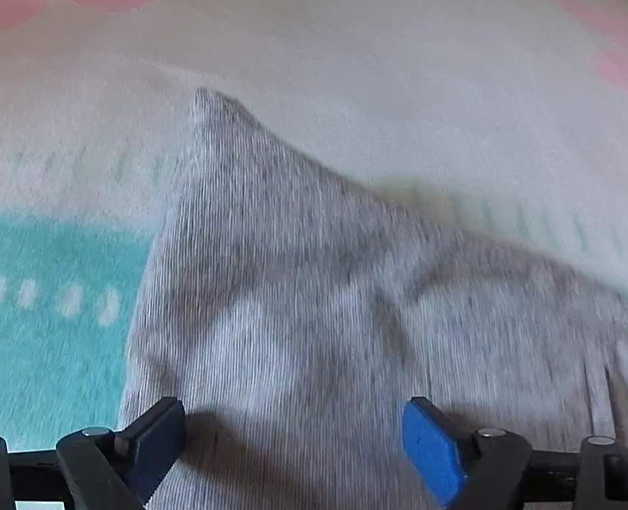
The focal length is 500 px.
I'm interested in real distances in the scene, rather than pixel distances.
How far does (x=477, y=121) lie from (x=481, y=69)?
66mm

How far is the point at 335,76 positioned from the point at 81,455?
261 mm

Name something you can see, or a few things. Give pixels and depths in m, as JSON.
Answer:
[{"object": "flowered blanket", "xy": [226, 41], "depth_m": 0.294}]

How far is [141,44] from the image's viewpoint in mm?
281

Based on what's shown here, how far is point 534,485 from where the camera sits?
0.299 ft

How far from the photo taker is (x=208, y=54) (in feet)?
0.933

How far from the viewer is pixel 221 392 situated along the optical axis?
0.157 meters

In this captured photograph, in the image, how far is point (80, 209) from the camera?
0.666 ft

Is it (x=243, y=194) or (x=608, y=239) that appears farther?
(x=608, y=239)

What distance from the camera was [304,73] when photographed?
289 mm

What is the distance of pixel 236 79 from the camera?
10.86 inches

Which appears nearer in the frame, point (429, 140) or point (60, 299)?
point (60, 299)

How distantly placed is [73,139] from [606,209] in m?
0.301

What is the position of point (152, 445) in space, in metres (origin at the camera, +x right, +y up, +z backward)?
(-0.041, -0.048, -0.116)

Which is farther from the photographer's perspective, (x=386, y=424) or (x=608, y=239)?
(x=608, y=239)

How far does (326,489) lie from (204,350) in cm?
6.1

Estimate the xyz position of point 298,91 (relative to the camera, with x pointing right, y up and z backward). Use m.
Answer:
(-0.008, 0.094, -0.278)

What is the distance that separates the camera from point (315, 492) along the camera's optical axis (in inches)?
5.70
